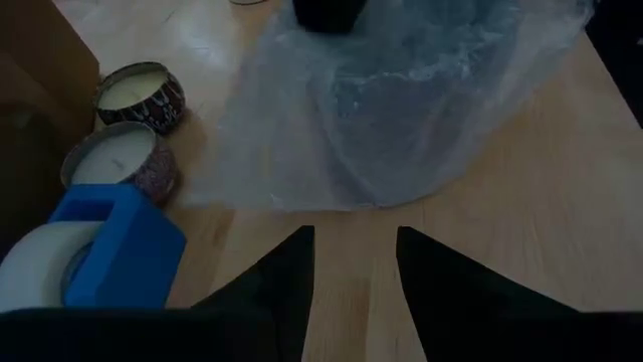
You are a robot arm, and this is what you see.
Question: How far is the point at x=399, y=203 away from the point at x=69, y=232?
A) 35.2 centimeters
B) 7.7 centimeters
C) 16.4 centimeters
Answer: C

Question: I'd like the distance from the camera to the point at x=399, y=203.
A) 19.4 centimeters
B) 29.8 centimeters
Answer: A

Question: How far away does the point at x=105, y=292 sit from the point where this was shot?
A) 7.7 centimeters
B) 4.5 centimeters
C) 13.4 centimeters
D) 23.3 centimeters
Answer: C

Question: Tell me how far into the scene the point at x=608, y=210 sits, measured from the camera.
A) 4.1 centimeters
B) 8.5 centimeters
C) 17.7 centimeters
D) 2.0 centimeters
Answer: C

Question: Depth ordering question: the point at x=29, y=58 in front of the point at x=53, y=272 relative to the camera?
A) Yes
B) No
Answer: B

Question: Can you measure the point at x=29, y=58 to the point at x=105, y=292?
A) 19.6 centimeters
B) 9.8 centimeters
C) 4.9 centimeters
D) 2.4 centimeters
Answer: A

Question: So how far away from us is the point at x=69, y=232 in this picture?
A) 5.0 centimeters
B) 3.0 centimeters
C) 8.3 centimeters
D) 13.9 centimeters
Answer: D

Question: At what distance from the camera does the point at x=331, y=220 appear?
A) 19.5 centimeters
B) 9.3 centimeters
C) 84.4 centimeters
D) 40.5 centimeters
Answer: A

